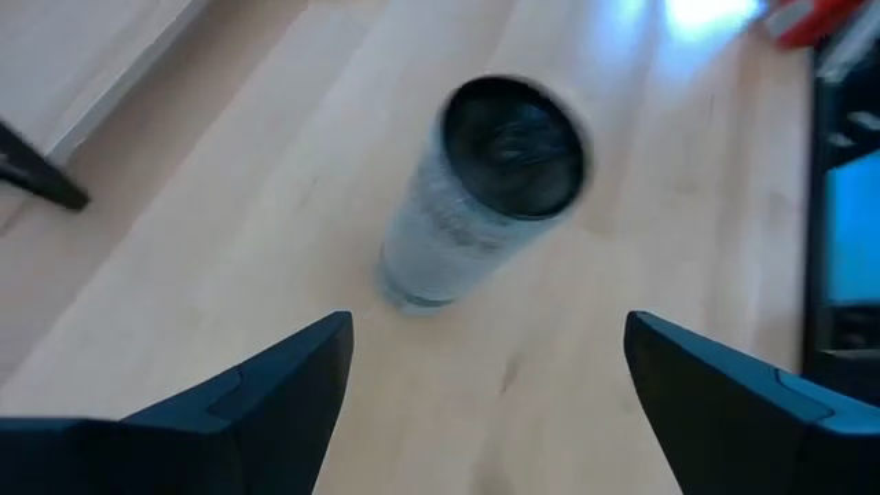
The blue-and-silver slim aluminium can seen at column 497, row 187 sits 2 inches from the gripper's fingertips.
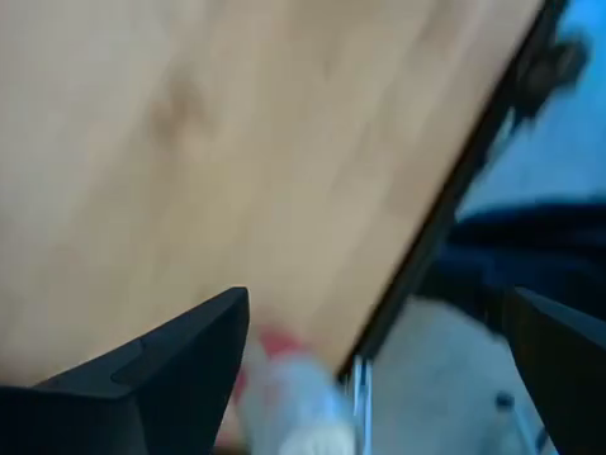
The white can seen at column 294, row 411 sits 6 inches from the gripper's fingertips.
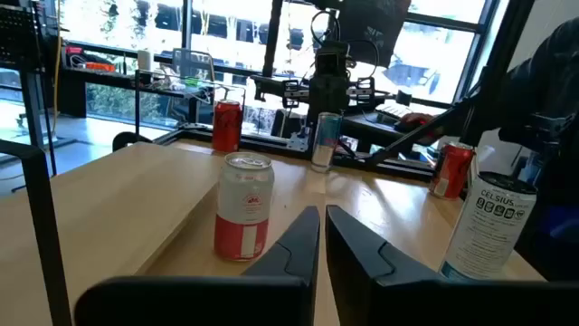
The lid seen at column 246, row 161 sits 9 inches from the gripper's fingertips.
